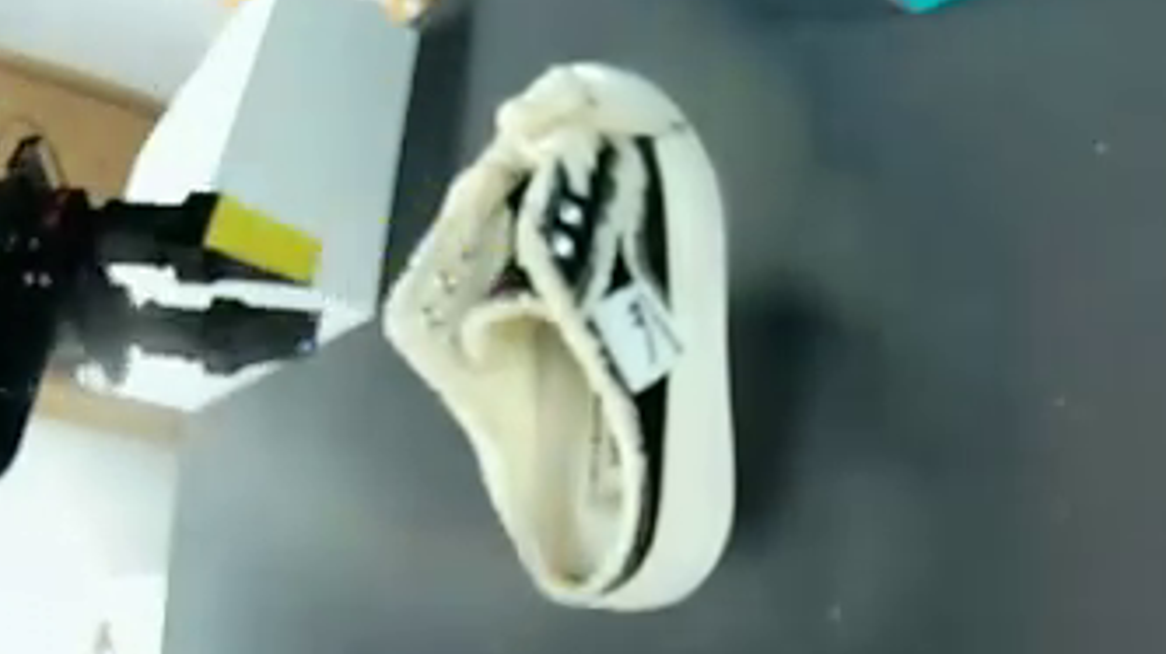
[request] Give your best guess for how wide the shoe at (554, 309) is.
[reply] 12.9 centimeters.
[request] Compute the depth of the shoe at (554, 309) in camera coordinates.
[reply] 24.0 centimeters.
